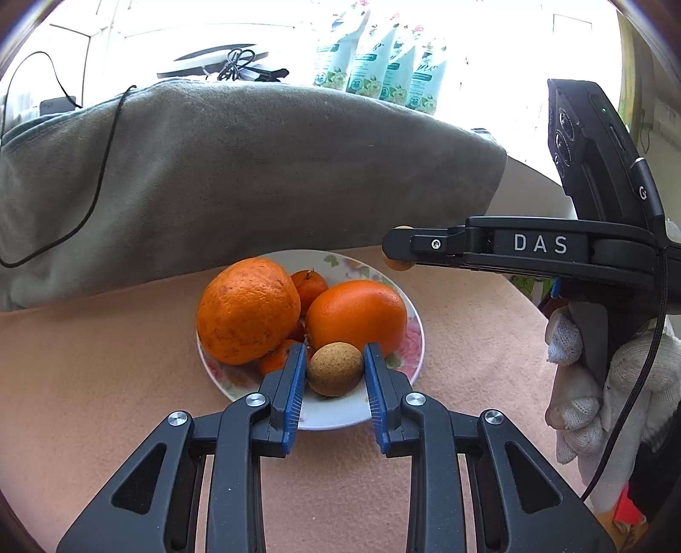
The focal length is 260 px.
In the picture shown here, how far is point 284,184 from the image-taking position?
0.714ft

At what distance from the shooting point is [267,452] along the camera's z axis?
64 mm

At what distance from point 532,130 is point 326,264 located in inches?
78.65

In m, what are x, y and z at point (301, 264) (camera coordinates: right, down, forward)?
(-0.034, -0.017, 0.258)

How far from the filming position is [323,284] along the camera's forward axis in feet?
0.747

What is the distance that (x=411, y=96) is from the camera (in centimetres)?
39.7

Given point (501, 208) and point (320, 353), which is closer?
point (320, 353)

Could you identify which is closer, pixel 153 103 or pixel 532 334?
pixel 153 103

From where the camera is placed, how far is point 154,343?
178mm

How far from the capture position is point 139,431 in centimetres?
12.1

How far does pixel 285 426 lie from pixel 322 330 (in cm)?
9.9

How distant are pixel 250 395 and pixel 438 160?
313mm

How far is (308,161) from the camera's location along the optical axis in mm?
215

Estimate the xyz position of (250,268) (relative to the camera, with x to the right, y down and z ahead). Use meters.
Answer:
(-0.049, -0.008, 0.144)

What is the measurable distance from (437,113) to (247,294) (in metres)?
0.497

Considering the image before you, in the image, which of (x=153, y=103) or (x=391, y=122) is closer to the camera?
(x=153, y=103)

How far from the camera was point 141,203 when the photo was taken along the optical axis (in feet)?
0.513

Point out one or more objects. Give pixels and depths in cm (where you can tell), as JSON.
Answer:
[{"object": "small brown round fruit", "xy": [334, 369], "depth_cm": 11.0}, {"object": "grey blanket", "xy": [255, 170], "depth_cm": 19.5}, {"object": "white floral plate", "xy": [408, 341]}, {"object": "black cable", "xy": [81, 225]}, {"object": "peach cushion", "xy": [86, 383]}]
